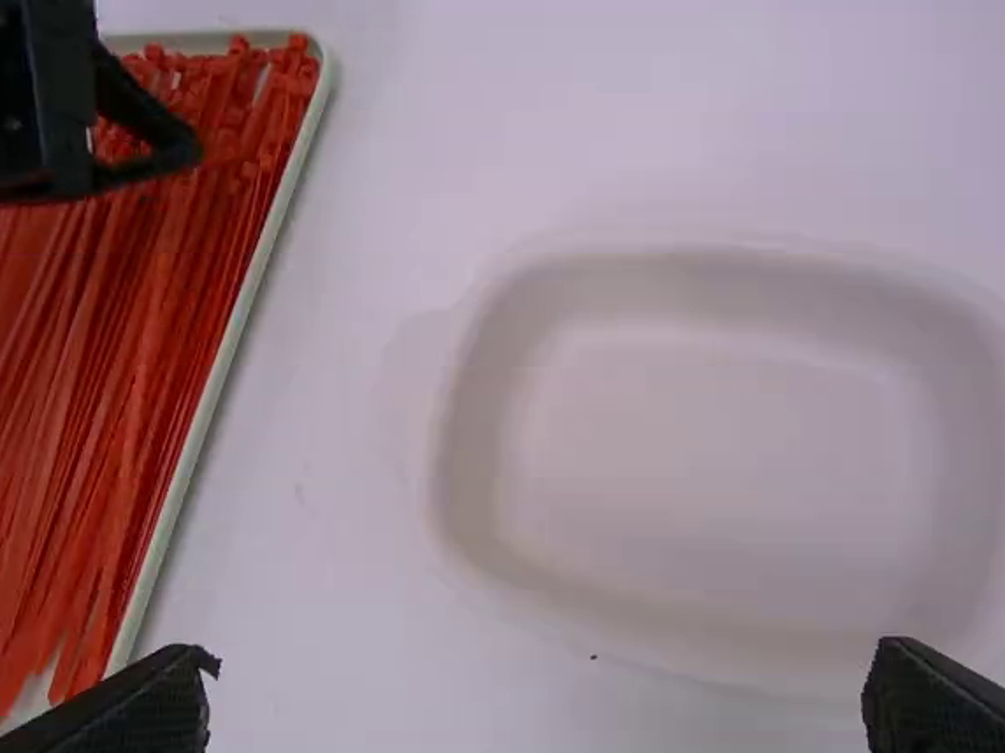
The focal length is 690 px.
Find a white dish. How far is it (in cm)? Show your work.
Position in the image: (731, 466)
Edges: (709, 678), (759, 252)
Size in pixels = √((759 − 709)² + (678 − 252)²) = 429 px
Actual size ≈ 14.5 cm
Depth = focal length × actual size / size in pixels = 690 × 14.5 / 429 = 23.3 cm
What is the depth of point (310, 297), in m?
0.33
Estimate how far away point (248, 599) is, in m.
0.29
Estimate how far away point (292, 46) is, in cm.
36.2
